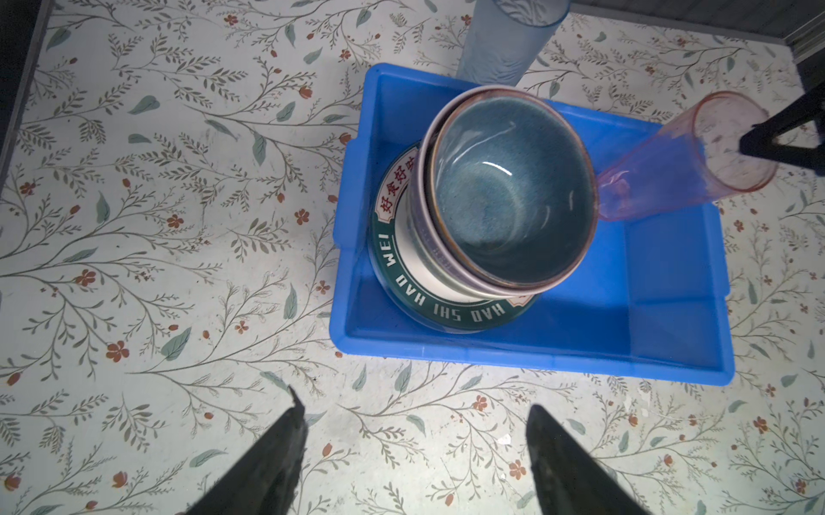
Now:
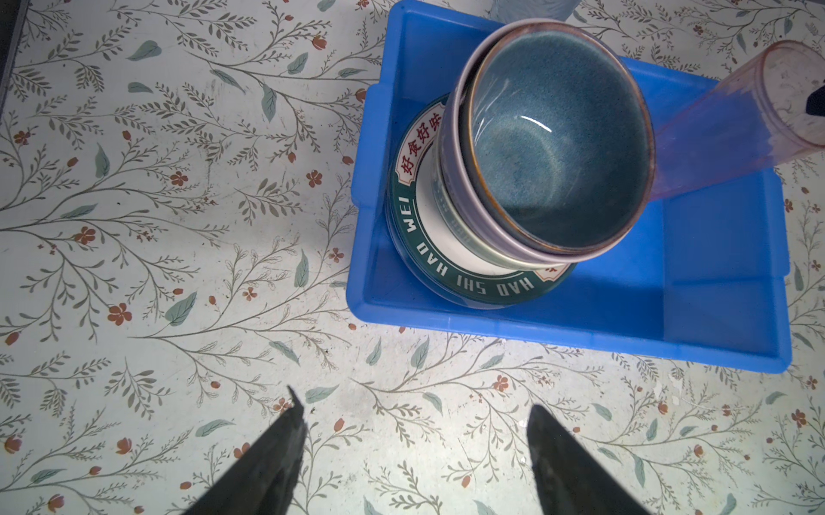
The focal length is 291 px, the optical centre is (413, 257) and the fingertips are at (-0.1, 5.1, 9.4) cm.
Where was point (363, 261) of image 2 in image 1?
[344, 296]
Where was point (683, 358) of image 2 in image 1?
[639, 376]
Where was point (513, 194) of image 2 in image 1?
[480, 231]
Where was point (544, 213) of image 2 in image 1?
[508, 247]
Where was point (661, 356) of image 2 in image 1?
[621, 375]
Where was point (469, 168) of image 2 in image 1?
[432, 215]
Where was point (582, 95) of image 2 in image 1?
[536, 144]
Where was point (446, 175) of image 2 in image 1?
[415, 218]
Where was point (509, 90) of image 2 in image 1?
[472, 141]
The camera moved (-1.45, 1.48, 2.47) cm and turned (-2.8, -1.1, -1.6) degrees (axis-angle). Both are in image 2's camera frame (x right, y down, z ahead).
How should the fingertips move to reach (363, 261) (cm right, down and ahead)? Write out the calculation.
In image 1: (344, 296)
Lens distortion: small, but non-square pixels can throw off triangulation
Depth ≈ 20.2 cm
Right of the camera = (x - centre x) * depth / focal length = (363 - 413) * 20.2 / 291 = -3.5 cm
Down from the camera = (y - centre y) * depth / focal length = (261 - 257) * 20.2 / 291 = 0.3 cm
Offset = (right, down, depth) - fingertips = (-3.5, 0.3, 20.2) - (-0.1, 5.1, 9.4) = (-3.4, -4.8, 10.8) cm
Between the fingers? no
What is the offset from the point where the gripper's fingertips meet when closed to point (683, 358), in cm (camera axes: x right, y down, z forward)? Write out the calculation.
In image 1: (639, 376)
Lens distortion: small
With the camera's turn undone = (639, 376) rotated by (2.8, 1.1, 1.6) degrees = (640, 368)
Shift in x = 640 - 683 = -43 px
Pixels from centre = 640 - 413 = 227 px
Depth = (focal length * move right - pixels from centre * move ahead) / shift = (291 * (-1.45) - 227 * 2.47) / (-43) = (-421.95 - 560.69) / (-43) = -982.64 / (-43) = 22.9 cm
Right of the camera ≈ 21.4 cm
Down from the camera ≈ 7.5 cm
Offset = (right, down, depth) - fingertips = (21.4, 7.5, 22.9) - (-0.1, 5.1, 9.4) = (21.5, 2.4, 13.5) cm
Between the fingers? no
